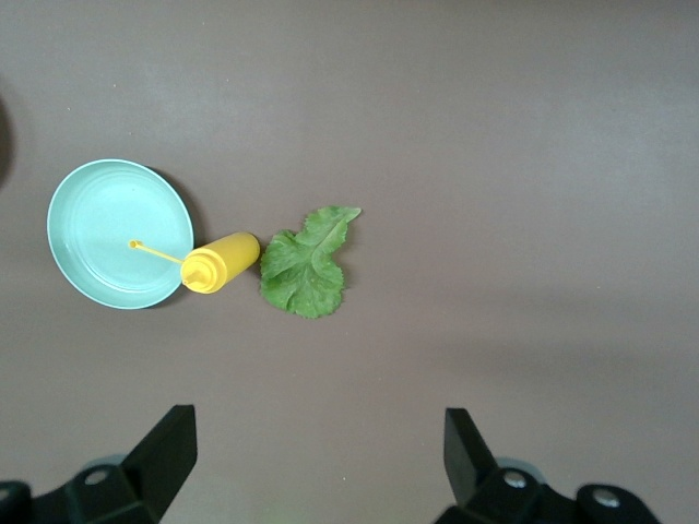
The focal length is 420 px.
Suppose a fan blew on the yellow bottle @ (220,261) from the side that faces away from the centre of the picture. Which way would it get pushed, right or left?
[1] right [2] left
[1]
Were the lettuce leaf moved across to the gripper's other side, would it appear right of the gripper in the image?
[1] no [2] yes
[2]
